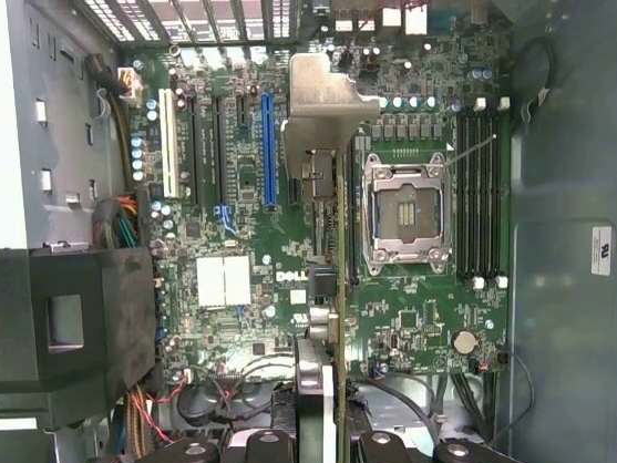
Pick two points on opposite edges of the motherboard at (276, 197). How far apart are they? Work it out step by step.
Actual span ≈ 30.8 cm
Edge pixels: (148, 200), (508, 194)
Span in pixels = √((508 − 148)² + (200 − 194)²) = 360 px
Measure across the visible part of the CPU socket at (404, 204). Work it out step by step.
Actual span ≈ 8.4 cm
Edge pixels: (404, 164), (406, 263)
Span in pixels = √((406 − 404)² + (263 − 164)²) = 99 px
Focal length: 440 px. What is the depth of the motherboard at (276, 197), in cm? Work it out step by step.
Depth = focal length × actual span / span in pixels = 440 × 30.8 / 360 = 37.6 cm
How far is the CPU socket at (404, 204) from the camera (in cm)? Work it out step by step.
Depth = focal length × actual span / span in pixels = 440 × 8.4 / 99 = 37.3 cm
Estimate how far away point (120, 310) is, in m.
0.285
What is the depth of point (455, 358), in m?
0.390
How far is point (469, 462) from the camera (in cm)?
9.4
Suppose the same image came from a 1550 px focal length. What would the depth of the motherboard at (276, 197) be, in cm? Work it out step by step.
Depth = focal length × actual span / span in pixels = 1550 × 30.8 / 360 = 132.6 cm
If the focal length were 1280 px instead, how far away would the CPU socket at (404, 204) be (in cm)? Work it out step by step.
Depth = focal length × actual span / span in pixels = 1280 × 8.4 / 99 = 108.6 cm
